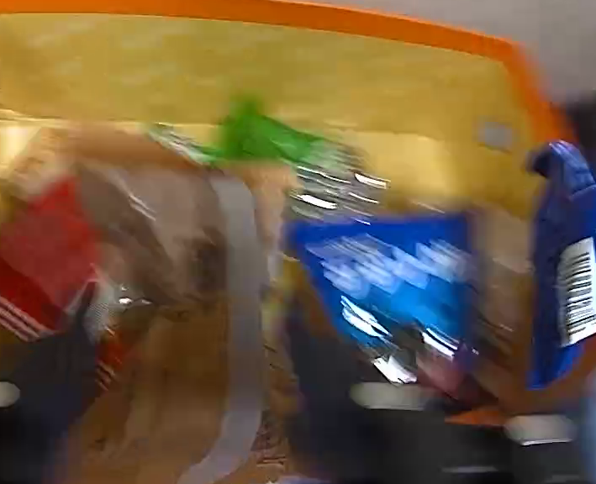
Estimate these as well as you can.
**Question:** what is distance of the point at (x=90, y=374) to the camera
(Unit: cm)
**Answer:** 8.8 cm

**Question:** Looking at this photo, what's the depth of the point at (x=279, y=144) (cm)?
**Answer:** 30.2 cm

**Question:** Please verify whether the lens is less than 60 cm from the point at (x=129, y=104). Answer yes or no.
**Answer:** yes

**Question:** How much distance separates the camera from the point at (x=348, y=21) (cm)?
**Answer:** 24.6 cm

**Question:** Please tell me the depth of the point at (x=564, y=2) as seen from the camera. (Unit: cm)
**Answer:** 32.0 cm

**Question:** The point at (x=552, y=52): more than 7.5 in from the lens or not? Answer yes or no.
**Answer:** yes

